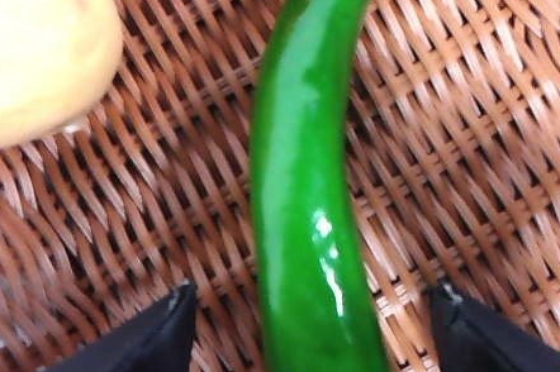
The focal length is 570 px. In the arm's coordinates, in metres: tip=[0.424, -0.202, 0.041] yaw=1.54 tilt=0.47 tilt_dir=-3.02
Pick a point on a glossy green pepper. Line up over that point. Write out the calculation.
Glossy green pepper: at (311, 220)
Spot straight below the gripper: (314, 300)
Offset right in the picture ≈ 0.000 m
Offset up in the picture ≈ 0.018 m
Picture right, in the arm's axes = (cos(yaw), sin(yaw)) = (cos(1.54), sin(1.54)) = (0.031, 1.000)
Picture up, in the arm's axes = (-sin(yaw), cos(yaw)) = (-1.000, 0.031)
Move = offset right × picture right + offset up × picture up = 0.000 × (0.031, 1.000) + 0.018 × (-1.000, 0.031) = (-0.018, 0.001) m
New position = tip + move = (0.424, -0.202) + (-0.018, 0.001) = (0.406, -0.201) m
Length of the move = √((-0.018)² + 0.001²) = 0.018 m
Lined up already (within 0.02 m)? 0.018 < 0.02, so yes
